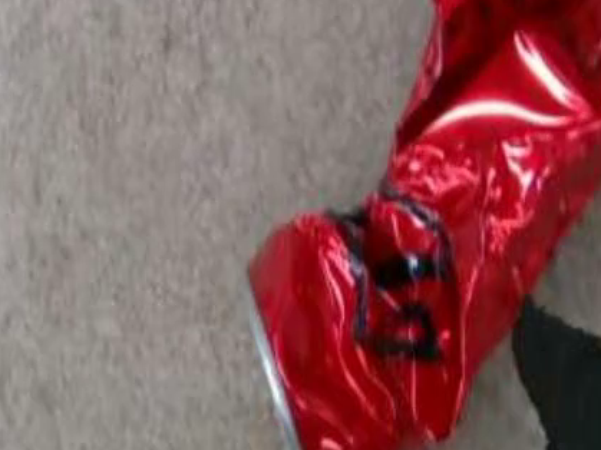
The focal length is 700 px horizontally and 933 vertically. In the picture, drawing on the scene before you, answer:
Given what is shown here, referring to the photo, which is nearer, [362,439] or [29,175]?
[362,439]

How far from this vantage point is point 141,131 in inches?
8.29

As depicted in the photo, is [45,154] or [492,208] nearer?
[492,208]

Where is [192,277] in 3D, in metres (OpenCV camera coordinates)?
(-0.032, 0.011, 0.203)

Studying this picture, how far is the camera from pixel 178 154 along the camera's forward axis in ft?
0.675

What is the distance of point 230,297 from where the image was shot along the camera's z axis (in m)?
0.198

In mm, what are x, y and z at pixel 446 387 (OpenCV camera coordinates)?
(28, 24, 141)

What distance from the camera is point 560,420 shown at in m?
0.114

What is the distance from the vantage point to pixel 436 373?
0.140 m

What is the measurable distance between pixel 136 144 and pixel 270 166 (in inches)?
1.75

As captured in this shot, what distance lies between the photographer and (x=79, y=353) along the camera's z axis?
217mm

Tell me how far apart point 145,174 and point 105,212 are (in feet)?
0.057

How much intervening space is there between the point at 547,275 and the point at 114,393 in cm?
12.4

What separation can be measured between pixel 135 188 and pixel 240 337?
0.048 metres

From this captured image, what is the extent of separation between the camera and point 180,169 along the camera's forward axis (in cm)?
20.5

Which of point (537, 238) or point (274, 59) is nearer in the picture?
point (537, 238)

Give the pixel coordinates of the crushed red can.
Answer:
(482, 154)

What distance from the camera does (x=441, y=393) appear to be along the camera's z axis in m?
0.141
